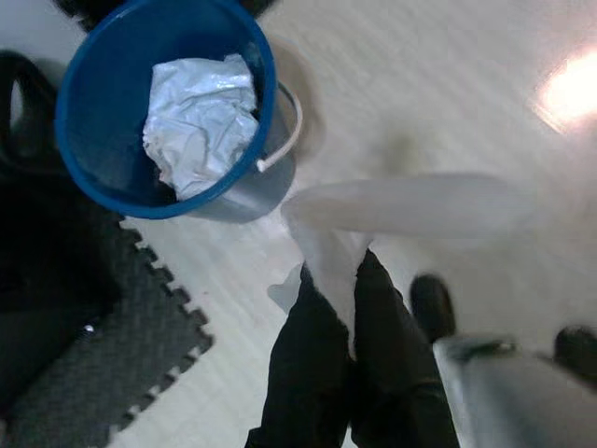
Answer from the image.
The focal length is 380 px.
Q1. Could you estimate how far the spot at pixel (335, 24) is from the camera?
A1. That's 77.9 centimeters.

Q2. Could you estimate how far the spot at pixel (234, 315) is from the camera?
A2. That's 70.4 centimeters.

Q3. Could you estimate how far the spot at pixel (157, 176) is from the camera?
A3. That's 65.2 centimeters.

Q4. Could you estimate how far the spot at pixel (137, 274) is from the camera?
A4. That's 76.5 centimeters.

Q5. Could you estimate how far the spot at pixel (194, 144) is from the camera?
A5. That's 61.3 centimeters.

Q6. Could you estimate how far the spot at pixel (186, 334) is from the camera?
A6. That's 71.9 centimeters.

